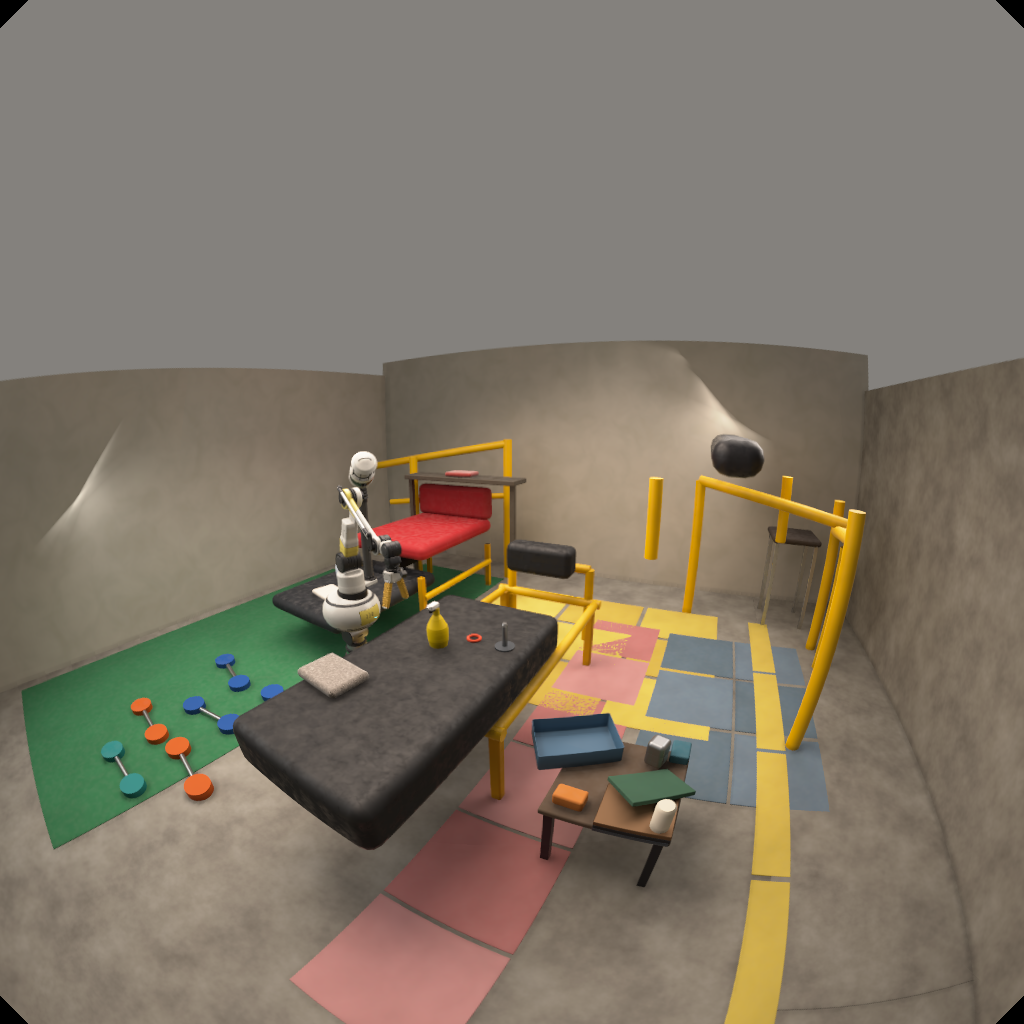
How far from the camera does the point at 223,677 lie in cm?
265.6

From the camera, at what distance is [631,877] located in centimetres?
132.5

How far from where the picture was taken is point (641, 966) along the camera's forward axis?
87.3 cm

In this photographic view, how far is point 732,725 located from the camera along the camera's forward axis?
7.476 ft

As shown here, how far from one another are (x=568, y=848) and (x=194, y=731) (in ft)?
7.93

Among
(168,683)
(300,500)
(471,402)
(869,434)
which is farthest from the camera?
(471,402)

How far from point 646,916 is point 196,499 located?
16.045 ft

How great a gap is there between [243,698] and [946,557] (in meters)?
4.93

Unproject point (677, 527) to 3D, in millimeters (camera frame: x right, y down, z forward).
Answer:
(1865, 175, 4539)

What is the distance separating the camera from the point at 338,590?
7.232 ft

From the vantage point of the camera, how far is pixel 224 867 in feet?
3.75

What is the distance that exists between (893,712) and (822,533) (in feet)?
7.49

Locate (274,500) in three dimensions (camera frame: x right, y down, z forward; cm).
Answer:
(-282.4, -13.7, 451.1)

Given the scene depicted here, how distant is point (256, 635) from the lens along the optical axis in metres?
3.38

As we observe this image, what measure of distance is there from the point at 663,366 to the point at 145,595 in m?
5.94

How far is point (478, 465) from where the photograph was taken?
5543 millimetres

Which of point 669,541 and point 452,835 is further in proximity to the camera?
point 669,541

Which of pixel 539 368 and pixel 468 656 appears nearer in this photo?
pixel 468 656

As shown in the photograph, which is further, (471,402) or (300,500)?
(471,402)

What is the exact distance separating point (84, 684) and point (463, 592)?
403.5 centimetres

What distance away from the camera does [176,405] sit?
3.23m

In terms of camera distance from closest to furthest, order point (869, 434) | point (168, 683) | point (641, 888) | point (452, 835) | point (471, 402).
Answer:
point (641, 888), point (452, 835), point (168, 683), point (869, 434), point (471, 402)

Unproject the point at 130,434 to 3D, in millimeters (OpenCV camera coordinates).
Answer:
(-3591, -730, 2811)
